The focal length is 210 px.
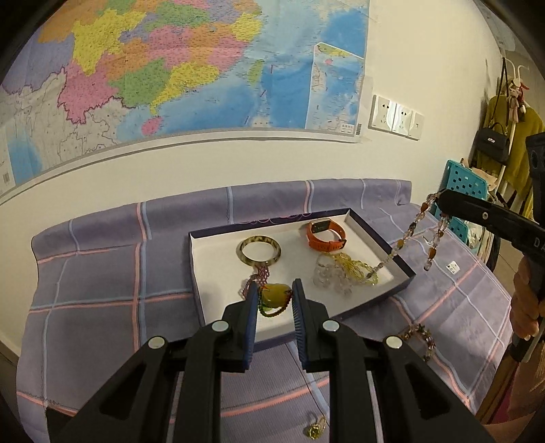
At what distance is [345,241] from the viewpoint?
33.0cm

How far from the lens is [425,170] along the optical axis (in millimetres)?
603

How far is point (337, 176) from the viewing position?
472mm

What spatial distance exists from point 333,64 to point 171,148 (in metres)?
0.35

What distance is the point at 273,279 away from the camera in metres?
0.28

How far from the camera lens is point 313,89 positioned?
12.61 inches

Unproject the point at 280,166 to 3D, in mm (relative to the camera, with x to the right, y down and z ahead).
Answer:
(14, -139, 403)

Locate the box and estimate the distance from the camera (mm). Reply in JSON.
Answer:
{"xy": [369, 234], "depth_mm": 351}

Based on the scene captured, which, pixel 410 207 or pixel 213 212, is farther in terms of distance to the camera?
pixel 410 207

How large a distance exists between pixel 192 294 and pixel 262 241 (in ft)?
0.46

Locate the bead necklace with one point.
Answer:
(409, 232)

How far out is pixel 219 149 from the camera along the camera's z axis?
33.8cm

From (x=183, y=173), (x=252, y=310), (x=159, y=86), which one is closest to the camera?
(x=252, y=310)

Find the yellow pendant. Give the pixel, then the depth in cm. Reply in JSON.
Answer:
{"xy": [274, 295], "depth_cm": 11.9}

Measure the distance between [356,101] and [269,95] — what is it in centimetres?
20.5

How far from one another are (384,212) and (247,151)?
33.9 centimetres

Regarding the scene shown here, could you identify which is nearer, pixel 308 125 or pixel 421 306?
pixel 421 306

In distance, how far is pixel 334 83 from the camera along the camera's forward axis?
1.063 feet

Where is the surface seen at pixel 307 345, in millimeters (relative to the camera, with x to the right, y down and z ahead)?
(13, 43, 73)

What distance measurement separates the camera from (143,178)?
30.9 cm
